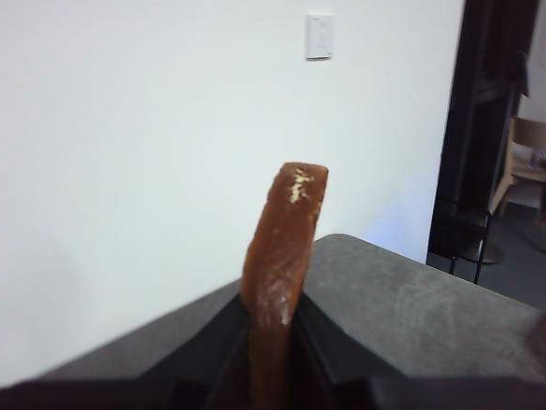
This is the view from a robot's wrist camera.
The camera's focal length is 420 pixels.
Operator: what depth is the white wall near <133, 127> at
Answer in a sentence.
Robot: I'd say 69.9 centimeters.
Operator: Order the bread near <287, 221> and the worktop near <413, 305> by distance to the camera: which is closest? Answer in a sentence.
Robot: The bread is nearer the lens.
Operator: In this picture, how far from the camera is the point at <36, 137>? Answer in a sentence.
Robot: The depth is 60.1 centimeters.
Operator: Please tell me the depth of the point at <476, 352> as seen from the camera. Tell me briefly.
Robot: Roughly 75.7 centimeters from the viewpoint.
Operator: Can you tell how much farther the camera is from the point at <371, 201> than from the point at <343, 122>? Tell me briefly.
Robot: About 23.3 centimeters.
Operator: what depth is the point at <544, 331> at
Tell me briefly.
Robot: 75.8 centimeters.
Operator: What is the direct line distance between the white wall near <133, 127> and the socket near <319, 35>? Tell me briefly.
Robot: About 48.8 centimeters, straight-line.
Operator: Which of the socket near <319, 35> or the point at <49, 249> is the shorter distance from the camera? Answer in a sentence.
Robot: The point at <49, 249> is closer to the camera.
